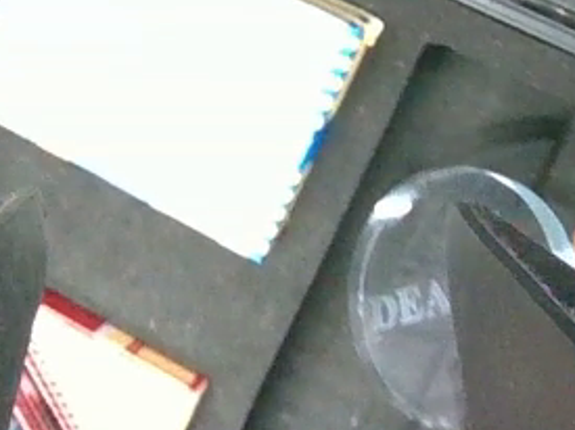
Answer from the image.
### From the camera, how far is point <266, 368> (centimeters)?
about 24.5 centimeters

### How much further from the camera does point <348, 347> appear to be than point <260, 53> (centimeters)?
about 4.9 centimeters

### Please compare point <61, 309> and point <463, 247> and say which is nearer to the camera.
point <463, 247>

